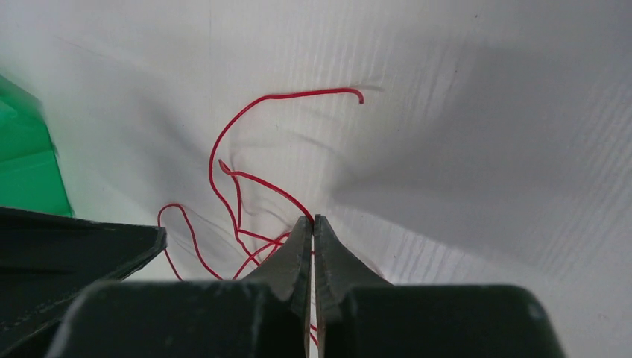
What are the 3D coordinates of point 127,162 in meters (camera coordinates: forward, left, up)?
(0.277, 0.164, 0.016)

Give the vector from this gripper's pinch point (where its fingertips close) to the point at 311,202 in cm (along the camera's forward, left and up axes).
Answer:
(2.5, 0.2, 0.7)

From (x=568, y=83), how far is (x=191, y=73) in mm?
180

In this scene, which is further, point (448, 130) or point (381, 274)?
point (381, 274)

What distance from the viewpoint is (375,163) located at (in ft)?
0.474

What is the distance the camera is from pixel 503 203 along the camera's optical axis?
4.75 inches

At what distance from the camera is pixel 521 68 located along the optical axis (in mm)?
103

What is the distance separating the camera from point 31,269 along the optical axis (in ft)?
0.460

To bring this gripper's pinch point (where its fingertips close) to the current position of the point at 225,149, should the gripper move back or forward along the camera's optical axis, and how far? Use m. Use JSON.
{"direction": "forward", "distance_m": 0.049}

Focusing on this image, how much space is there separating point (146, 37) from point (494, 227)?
0.723ft

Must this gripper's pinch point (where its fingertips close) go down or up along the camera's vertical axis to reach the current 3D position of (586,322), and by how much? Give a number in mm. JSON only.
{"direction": "down", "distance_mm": 35}

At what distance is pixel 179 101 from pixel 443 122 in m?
0.163

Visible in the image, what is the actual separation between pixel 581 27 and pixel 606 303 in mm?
95

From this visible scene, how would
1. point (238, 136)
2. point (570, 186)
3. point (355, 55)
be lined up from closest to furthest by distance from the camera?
1. point (570, 186)
2. point (355, 55)
3. point (238, 136)

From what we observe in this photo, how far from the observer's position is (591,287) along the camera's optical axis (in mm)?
115

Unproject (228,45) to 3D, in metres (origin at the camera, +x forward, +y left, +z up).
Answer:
(0.166, 0.046, 0.071)

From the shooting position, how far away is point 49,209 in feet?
1.254

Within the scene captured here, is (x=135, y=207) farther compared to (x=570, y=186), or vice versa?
(x=135, y=207)

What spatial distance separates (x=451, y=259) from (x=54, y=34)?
340 millimetres

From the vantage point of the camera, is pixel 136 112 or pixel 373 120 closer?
pixel 373 120

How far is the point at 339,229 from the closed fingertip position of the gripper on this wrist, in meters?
0.027

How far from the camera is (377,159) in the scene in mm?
143

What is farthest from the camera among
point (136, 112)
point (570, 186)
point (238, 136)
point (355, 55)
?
point (136, 112)

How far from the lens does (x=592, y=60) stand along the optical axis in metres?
0.093

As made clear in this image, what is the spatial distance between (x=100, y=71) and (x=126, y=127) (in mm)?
44

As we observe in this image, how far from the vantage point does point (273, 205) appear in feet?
0.633

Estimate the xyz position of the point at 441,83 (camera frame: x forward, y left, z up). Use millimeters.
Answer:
(117, -46, 36)
